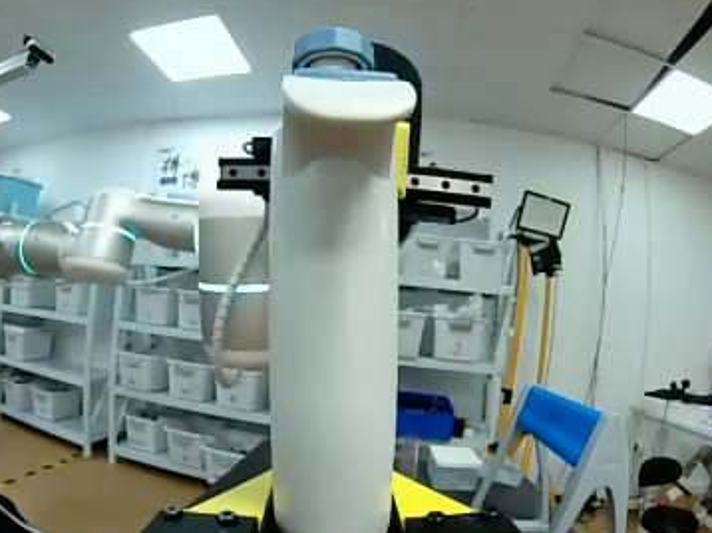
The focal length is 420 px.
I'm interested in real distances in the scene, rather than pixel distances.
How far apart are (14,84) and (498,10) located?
3279mm

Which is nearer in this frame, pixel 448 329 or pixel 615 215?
pixel 448 329

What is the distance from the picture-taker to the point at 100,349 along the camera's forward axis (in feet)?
8.684

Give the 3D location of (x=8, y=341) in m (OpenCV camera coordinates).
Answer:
(-2.736, 0.483, 2.443)

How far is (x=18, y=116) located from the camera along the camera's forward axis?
268.3 centimetres

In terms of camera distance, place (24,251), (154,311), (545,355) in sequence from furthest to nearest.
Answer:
(154,311), (545,355), (24,251)

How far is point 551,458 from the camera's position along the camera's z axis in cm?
242.8

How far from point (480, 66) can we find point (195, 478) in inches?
120.30

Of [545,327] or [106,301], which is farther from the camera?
[106,301]

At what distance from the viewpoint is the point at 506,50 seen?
2.013 metres

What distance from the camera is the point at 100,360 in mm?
2636

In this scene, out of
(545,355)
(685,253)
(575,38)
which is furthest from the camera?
(685,253)

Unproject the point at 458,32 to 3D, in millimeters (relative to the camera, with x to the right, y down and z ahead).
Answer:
(547, -1255, 1942)

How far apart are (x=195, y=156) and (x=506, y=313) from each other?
249.9cm

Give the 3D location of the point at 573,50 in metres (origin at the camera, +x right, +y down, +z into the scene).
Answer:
(1.177, -1.210, 1.846)

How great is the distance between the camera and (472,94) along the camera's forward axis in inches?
99.54

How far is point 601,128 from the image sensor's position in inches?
100.45

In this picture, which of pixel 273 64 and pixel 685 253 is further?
pixel 685 253

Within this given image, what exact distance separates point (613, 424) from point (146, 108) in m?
3.539

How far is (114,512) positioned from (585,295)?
3.205m

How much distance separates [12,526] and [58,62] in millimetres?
2760

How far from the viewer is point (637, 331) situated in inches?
100.51

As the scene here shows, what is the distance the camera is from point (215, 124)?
3074 millimetres
